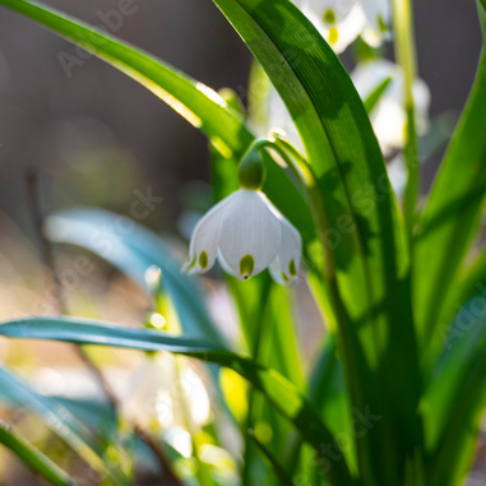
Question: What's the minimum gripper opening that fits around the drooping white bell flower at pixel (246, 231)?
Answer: approx. 0.027 meters

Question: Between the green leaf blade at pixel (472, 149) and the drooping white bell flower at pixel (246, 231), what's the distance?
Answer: approx. 0.066 meters

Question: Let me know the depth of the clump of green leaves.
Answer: approx. 0.252 meters

